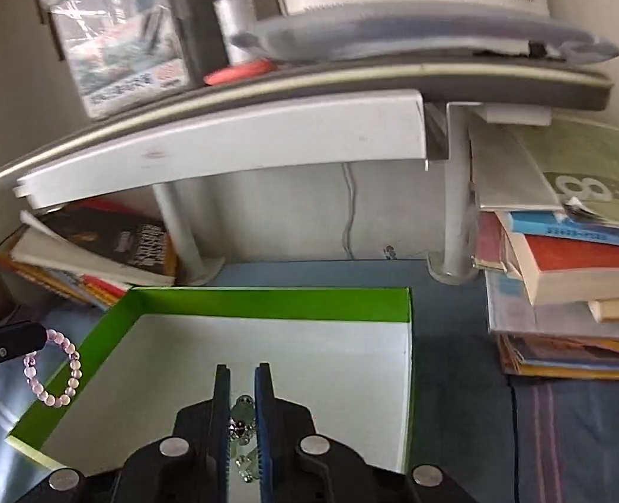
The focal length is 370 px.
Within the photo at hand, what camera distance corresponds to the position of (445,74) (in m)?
0.129

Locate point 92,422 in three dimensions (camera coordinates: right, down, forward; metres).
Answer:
(-0.186, 0.149, 0.252)

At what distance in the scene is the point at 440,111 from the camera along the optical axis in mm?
137

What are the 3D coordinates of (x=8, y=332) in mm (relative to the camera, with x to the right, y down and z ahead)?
(-173, 45, 156)

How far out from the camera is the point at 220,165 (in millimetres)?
160

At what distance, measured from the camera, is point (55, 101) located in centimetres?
44.7

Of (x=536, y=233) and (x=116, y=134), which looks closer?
(x=116, y=134)

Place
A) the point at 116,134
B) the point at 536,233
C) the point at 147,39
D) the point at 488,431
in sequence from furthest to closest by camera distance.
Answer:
the point at 147,39
the point at 488,431
the point at 536,233
the point at 116,134

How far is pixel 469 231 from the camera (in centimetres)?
36.5

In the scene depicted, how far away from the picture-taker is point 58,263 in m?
0.365

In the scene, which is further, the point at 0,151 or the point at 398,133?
the point at 0,151

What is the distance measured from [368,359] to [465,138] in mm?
225

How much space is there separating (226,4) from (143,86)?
0.343ft

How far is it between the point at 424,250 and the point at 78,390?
0.431 meters

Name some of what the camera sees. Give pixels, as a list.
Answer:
- clear crystal bracelet (243, 434)

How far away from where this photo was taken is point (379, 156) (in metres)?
0.144

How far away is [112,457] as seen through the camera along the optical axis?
23.2cm

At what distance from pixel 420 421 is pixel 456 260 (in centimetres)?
20.4
